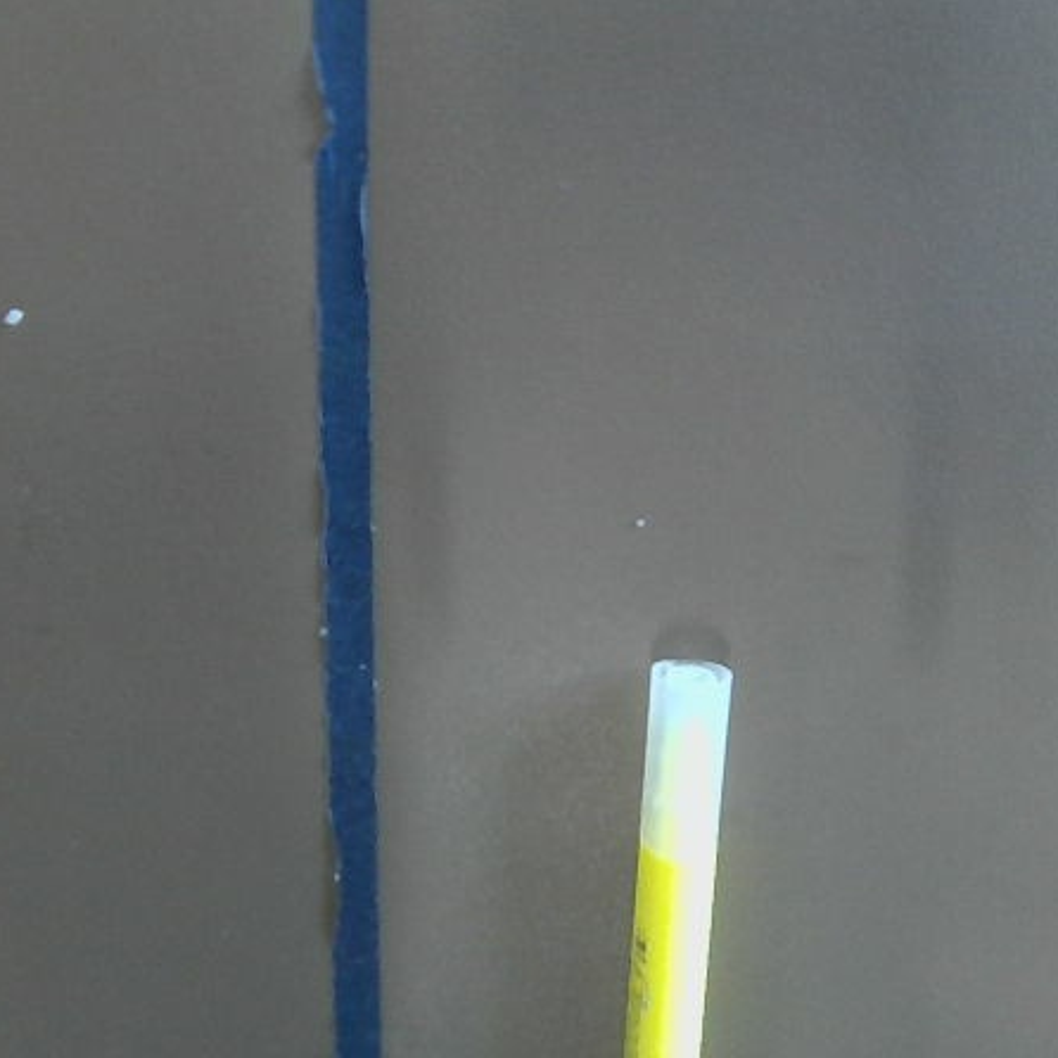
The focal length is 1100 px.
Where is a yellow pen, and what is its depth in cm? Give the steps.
Pixel: (691, 691)
Opposite edges: (640, 857), (715, 862)
Size in the image = √((715 - 640)² + (862 - 857)²) = 75 px
True size ≈ 1.5 cm
Distance = focal length × true size / size in the image = 1100 × 1.5 / 75 = 22.0 cm
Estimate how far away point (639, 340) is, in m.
0.209
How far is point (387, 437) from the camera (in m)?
0.213
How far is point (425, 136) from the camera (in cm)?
20.3
